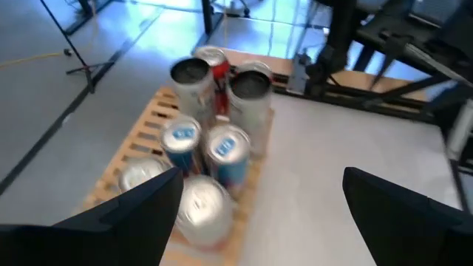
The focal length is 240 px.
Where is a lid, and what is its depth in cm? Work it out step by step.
Pixel: (181, 131)
Edge pixels: (161, 133), (200, 133)
Span in pixels = 200 − 161 = 39 px
Physical span ≈ 4.7 cm
Depth = focal length × physical span / span in pixels = 240 × 4.7 / 39 = 28.9 cm
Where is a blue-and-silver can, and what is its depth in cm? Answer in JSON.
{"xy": [227, 148], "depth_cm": 27.3}
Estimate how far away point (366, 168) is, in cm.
59.8
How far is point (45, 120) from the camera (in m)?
1.68
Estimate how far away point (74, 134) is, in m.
1.60
